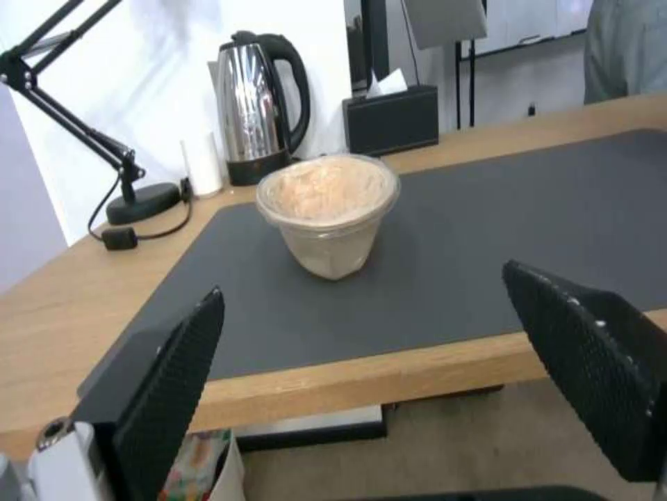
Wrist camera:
How much is the distance from the surface at (194,284) to the surface at (96,272)? No need to be exact. Reply in plain English. I get 19 cm.
What's the distance from my viewpoint to the surface at (573,209)? No need to be exact. Reply in plain English. Its depth is about 38 cm.
What's the z-distance of the surface at (141,287) from the camera? No need to be exact. Reply in plain English. It's about 40 cm away.
Give an estimate of the distance between the surface at (104,25) and the surface at (413,138). No need to be exact. Reply in plain English. Just about 73 cm.
Find the distance between the surface at (112,105) and the surface at (573,209). No need to be exact. Reply in plain English. About 96 cm apart.
Camera-to-surface at (194,284) range? No need to be exact. Reply in plain English. That's 38 cm.
Tell me how far into the scene the surface at (104,25) sits, measured from the camera. No need to be exact. Reply in plain English. Depth: 76 cm.
